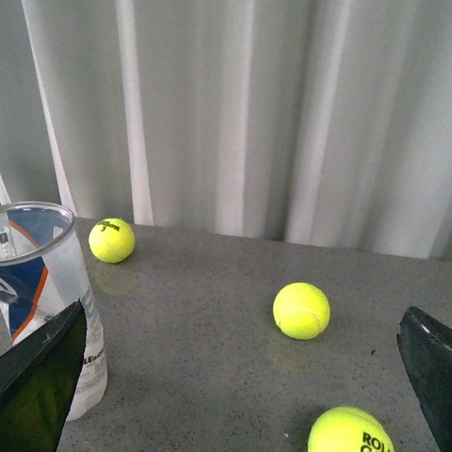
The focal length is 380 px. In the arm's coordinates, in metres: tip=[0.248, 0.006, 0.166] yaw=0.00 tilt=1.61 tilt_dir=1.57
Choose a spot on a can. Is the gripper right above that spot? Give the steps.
Can: at (45, 291)
Going straight down, the gripper lands: below the image
Offset right in the image ≈ -0.129 m
Offset up in the image ≈ 0.146 m
Image right, in the arm's axes = (cos(yaw), sin(yaw)) = (cos(0.00), sin(0.00)) = (1.000, 0.000)
Image up, in the arm's axes = (-sin(yaw), cos(yaw)) = (0.000, 1.000)
Move = offset right × image right + offset up × image up = -0.129 × (1.000, 0.000) + 0.146 × (0.000, 1.000) = (-0.129, 0.146) m
Goal = tip + move = (0.248, 0.006) + (-0.129, 0.146) = (0.119, 0.152) m
Length of the move = √((-0.129)² + 0.146²) = 0.195 m
Lined up (within 0.02 m)? 0.195 ≥ 0.02, so no
